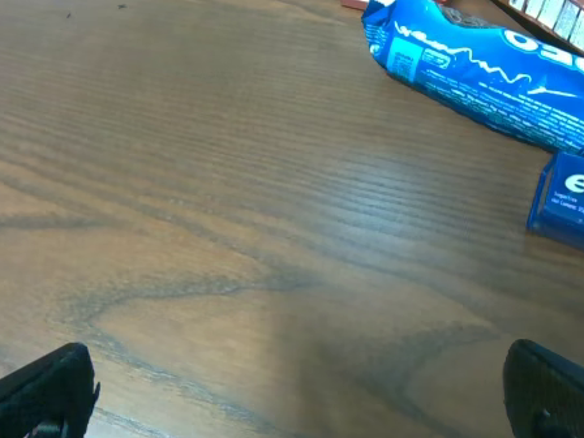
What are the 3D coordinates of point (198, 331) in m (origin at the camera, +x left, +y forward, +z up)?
(0.041, 0.187, -0.050)

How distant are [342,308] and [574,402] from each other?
0.392 feet

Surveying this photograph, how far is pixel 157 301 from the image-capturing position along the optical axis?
19.4 centimetres

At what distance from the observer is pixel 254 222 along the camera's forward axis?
21.2cm

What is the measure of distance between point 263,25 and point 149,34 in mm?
78

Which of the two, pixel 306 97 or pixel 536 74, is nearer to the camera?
pixel 536 74

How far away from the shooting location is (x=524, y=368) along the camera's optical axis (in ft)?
0.287

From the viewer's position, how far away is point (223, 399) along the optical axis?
6.80 inches

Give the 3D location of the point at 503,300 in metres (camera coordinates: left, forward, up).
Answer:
(-0.094, 0.186, -0.036)

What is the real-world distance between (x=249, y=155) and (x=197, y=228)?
5.0cm

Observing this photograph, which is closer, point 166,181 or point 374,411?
point 374,411

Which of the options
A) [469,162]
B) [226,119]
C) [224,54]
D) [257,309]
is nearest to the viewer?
[257,309]

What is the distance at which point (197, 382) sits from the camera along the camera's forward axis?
0.177 m

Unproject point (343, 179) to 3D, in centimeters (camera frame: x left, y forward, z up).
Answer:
(-2.7, 22.1, 2.1)

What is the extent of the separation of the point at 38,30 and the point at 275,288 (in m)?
0.255

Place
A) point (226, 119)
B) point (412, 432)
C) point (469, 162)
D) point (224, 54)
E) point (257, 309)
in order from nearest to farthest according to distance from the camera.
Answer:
point (412, 432)
point (257, 309)
point (469, 162)
point (226, 119)
point (224, 54)

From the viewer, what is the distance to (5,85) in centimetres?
26.8

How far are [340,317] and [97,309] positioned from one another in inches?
4.39

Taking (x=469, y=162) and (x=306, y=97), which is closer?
(x=469, y=162)

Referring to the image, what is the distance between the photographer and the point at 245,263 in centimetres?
20.1

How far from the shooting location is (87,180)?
0.229 m

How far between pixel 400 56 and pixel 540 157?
91 mm

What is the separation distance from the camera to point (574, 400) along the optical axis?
0.072 m
